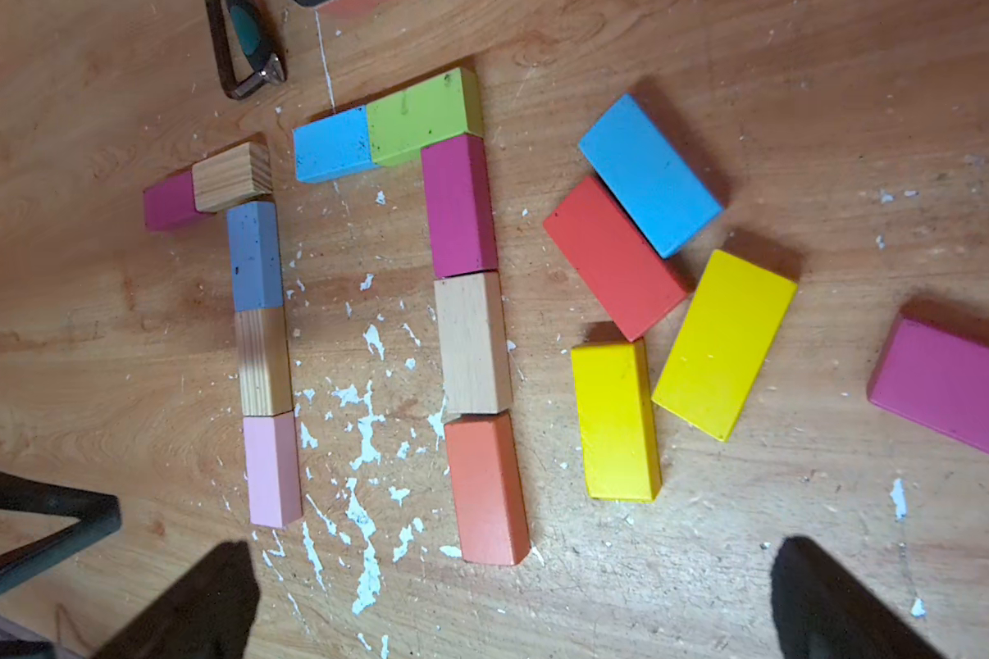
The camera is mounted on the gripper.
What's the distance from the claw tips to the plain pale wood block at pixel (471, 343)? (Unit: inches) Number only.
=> 6.5
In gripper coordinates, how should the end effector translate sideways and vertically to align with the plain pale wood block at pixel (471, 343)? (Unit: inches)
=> left by 0.9, then down by 2.4
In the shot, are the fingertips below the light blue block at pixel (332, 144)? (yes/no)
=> yes
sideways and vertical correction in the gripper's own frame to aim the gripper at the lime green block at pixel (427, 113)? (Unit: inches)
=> left by 1.8, then up by 1.0
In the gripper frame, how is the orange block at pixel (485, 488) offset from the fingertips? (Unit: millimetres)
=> left by 16, then down by 116, then forward by 121
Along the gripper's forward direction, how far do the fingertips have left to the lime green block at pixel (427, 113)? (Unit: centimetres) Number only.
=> 20.6
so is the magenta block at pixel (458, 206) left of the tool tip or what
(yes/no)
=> yes
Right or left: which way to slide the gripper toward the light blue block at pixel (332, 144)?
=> left
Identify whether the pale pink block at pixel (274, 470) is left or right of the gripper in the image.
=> left
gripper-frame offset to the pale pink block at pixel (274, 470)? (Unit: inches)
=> left by 5.7, then down by 6.4, then forward by 6.9
